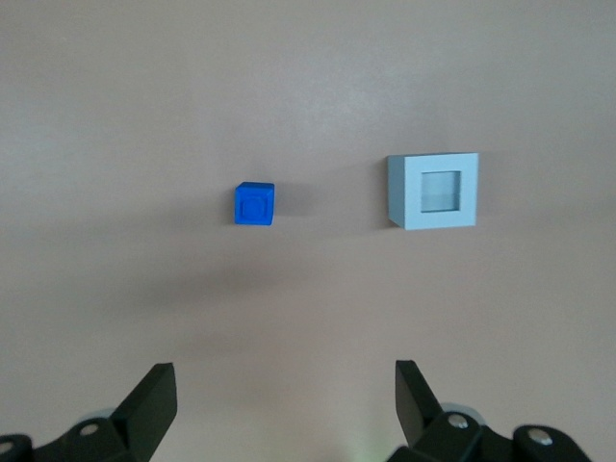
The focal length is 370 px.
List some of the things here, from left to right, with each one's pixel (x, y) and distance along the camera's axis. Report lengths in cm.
blue cube: [254, 201], 45.2 cm
light blue square block: [431, 191], 46.3 cm

